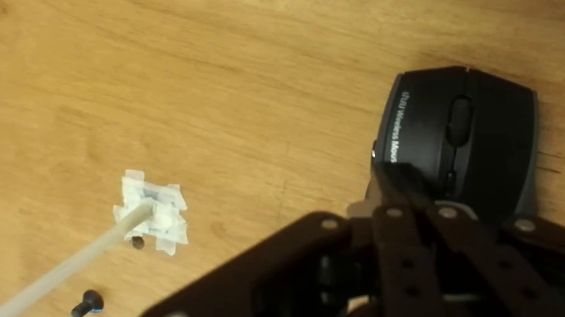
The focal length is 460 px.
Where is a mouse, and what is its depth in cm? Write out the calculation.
Position in the image: (490, 133)
Endpoints: (384, 110), (536, 166)
Apparent span = √((536 - 384)² + (166 - 110)²) = 162 px
True span ≈ 6.1 cm
Distance = focal length × true span / apparent span = 460 × 6.1 / 162 = 17.3 cm
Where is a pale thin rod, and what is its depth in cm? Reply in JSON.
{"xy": [65, 271], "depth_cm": 21.0}
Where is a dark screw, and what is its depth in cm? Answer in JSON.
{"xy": [88, 304], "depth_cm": 29.1}
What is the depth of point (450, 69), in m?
0.18
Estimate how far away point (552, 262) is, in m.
0.11
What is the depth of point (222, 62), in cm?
22.9
